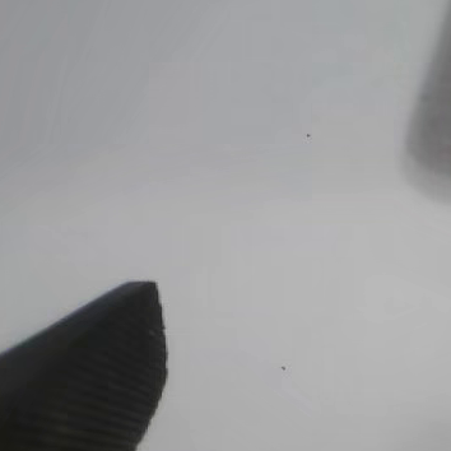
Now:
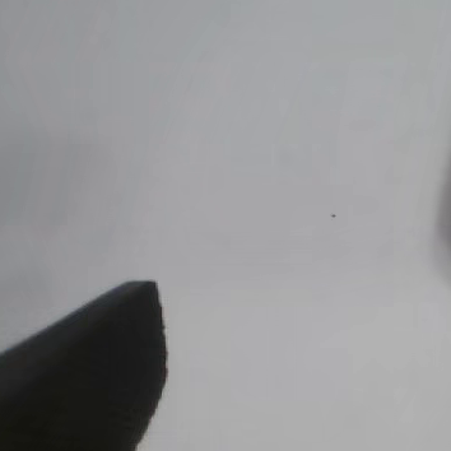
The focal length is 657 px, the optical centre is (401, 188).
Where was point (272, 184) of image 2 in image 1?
[249, 113]
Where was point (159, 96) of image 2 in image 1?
[149, 50]
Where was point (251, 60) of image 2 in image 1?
[235, 26]
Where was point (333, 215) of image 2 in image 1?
[306, 137]
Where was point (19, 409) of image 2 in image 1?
on the gripper
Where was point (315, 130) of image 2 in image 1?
[291, 75]
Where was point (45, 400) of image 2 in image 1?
on the gripper
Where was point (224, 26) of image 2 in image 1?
[212, 3]
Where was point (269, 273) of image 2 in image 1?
[243, 180]
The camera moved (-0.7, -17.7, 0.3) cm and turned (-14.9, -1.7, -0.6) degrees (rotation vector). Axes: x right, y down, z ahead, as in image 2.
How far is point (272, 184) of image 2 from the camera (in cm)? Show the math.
In image 1: (249, 113)
Lens distortion: small
Without the rotation = (249, 113) rotated by (14.9, 1.7, 0.6) degrees = (262, -70)
Disparity in y = -70 - 184 = -254 px
Pixels from centre = -70 - 188 = -258 px
Depth = (focal length * move down - pixels from centre * move ahead) / disparity = (657 * (-17.7) - (-258) * 0.3) / (-254) = (-11628.9 - (-77.4)) / (-254) = -11551.5 / (-254) = 45.5 cm
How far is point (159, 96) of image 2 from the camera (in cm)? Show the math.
In image 1: (149, 50)
Lens distortion: small
Without the rotation = (149, 50) rotated by (14.9, 1.7, 0.6) degrees = (151, -143)
Disparity in y = -143 - 96 = -239 px
Pixels from centre = -143 - 188 = -331 px
Depth = (focal length * move down - pixels from centre * move ahead) / disparity = (657 * (-17.7) - (-331) * 0.3) / (-239) = (-11628.9 - (-99.3)) / (-239) = -11529.6 / (-239) = 48.2 cm
